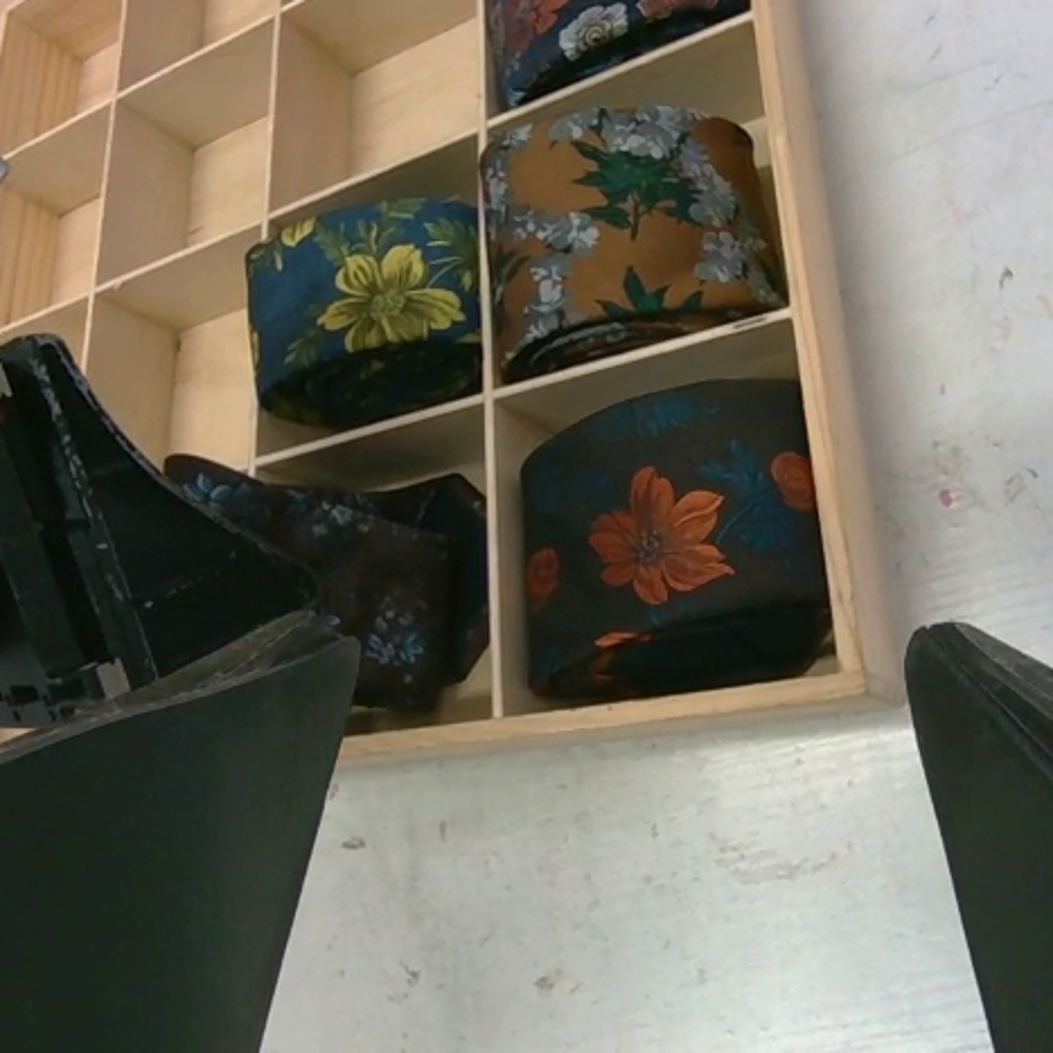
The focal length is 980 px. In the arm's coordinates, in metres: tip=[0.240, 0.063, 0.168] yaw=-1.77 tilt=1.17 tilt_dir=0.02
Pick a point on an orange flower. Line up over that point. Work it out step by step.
Orange flower: at (655, 551)
Spot straight below the gripper: (838, 684)
Gap right in the image ≈ -0.045 m
Gap up in the image ≈ 0.036 m
Image right, in the arm's axes = (cos(yaw), sin(yaw)) = (cos(-1.77), sin(-1.77)) = (-0.198, -0.980)
Image up, in the arm's axes = (-sin(yaw), cos(yaw)) = (0.980, -0.198)
Move = gap right × image right + gap up × image up = -0.045 × (-0.198, -0.980) + 0.036 × (0.980, -0.198) = (0.044, 0.037) m
Goal = tip + move = (0.240, 0.063) + (0.044, 0.037) = (0.284, 0.100) m
Distance to move = √(0.044² + 0.037²) = 0.057 m
Lined up before the move (within 0.02 m)? 0.057 ≥ 0.02, so no
